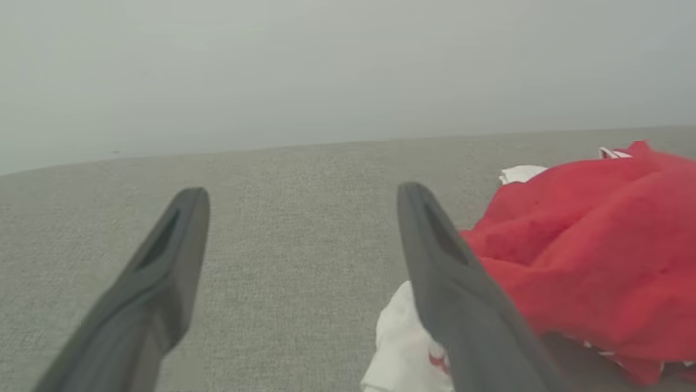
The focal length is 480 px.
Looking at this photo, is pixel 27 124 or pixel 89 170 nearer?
pixel 89 170

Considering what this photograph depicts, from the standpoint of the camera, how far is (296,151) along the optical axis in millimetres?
464

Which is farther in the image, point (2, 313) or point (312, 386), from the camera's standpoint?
point (2, 313)

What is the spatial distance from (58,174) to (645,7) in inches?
27.90

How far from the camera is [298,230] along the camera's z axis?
0.341 m

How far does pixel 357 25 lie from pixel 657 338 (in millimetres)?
477

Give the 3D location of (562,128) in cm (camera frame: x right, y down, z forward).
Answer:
(29.7, -9.5, 66.6)

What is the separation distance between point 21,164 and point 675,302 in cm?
74.8

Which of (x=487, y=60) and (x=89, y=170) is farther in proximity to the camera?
(x=487, y=60)

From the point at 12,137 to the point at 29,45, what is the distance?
142 mm

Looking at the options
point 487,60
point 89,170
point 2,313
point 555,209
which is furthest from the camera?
point 487,60

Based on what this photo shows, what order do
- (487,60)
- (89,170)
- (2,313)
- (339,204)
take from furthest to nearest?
(487,60)
(89,170)
(339,204)
(2,313)

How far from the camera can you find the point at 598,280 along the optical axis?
0.607 ft

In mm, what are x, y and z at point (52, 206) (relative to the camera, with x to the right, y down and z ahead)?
(-254, 9, 395)

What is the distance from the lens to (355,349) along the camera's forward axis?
25.4cm

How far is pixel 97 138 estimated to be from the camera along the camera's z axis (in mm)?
631

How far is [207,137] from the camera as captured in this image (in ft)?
2.102

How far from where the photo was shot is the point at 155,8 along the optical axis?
1.795ft

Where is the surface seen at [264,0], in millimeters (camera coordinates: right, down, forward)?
(-100, -236, 552)

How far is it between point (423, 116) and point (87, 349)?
1.991 feet

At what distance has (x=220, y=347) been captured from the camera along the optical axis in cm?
25.7

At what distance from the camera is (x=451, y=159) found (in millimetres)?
437
